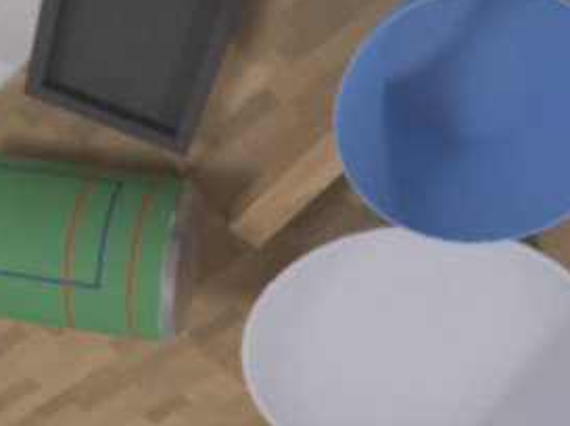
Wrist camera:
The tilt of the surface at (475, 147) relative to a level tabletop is 70 deg.
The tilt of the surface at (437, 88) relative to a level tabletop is 0 deg.
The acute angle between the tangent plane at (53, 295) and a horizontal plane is 4 deg.
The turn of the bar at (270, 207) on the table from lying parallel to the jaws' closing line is 49 deg.
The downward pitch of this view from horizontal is 54 deg.
